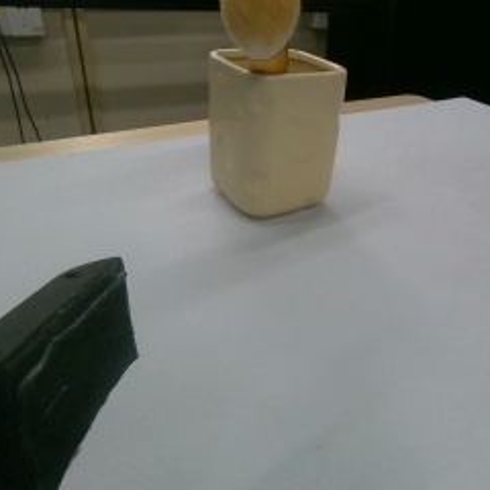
**Question:** Between the cream cup and the wooden spoon, which is nearer the lens?
**Answer:** the wooden spoon

**Question:** I'm about to grab the cream cup. How wide is it, in mm?
**Answer:** 98 mm

